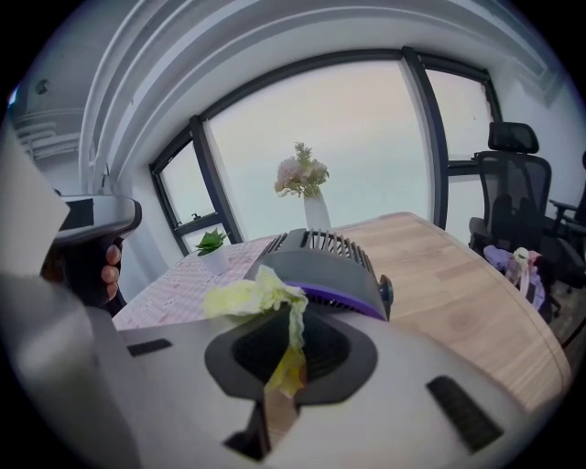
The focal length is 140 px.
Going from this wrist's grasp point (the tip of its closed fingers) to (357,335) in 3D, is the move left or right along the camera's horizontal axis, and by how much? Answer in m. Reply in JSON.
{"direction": "right", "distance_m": 0.037}

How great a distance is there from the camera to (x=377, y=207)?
2.924 ft

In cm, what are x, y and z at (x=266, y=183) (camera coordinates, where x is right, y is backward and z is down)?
(-22.2, -100.6, -38.8)

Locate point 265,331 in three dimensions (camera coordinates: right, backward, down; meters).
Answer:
(-0.018, -0.069, 0.056)

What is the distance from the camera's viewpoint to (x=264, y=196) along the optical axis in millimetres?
1054

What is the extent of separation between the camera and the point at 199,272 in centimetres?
54.7

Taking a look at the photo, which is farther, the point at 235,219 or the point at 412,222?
the point at 235,219

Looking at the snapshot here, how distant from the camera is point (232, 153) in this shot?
962mm

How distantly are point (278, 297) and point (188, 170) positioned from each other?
1586mm

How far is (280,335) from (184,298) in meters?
0.513

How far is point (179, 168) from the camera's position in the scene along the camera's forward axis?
108.3cm

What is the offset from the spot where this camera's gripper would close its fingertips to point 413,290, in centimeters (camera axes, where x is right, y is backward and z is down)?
(22.9, -9.6, 5.4)

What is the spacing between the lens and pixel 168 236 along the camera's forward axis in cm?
130.9

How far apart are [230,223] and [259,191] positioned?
0.384m

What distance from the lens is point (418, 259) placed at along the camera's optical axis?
0.265 m

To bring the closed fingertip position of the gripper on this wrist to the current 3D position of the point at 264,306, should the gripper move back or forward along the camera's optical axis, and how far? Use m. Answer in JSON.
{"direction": "back", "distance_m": 0.022}

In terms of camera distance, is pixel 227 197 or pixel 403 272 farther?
pixel 227 197

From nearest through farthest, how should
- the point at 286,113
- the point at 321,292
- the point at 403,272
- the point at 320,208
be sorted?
the point at 321,292 → the point at 403,272 → the point at 320,208 → the point at 286,113

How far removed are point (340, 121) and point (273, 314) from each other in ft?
3.484

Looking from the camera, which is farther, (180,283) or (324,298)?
(180,283)

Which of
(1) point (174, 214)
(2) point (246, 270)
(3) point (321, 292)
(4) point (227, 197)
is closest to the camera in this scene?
(3) point (321, 292)

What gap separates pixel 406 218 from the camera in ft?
1.559

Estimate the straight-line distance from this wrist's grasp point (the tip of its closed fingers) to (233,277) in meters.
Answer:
0.406

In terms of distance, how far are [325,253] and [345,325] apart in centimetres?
5.8

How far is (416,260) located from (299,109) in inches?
41.72

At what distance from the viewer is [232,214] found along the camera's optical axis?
115.3 cm

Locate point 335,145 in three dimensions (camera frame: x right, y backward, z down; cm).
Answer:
(26.1, -79.7, -58.8)
